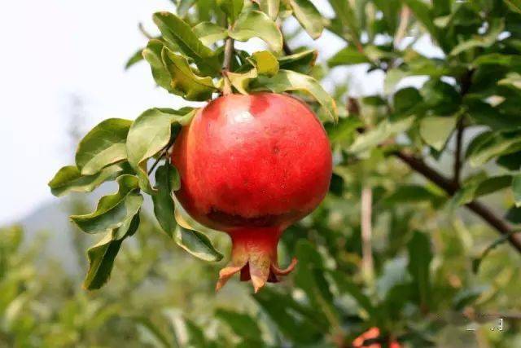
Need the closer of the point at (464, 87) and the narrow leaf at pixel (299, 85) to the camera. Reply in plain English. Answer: Between the point at (464, 87) and the narrow leaf at pixel (299, 85), the one more in the foreground is the narrow leaf at pixel (299, 85).
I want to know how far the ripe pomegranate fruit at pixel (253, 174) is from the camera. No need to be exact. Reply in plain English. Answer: From the lens, the ripe pomegranate fruit at pixel (253, 174) is about 54 centimeters away.
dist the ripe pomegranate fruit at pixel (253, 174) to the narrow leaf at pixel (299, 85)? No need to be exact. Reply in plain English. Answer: Measured in 3D, the distance from the ripe pomegranate fruit at pixel (253, 174) to the narrow leaf at pixel (299, 85) is 7 centimeters.
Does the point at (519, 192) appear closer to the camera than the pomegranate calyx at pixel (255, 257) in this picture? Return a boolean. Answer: false
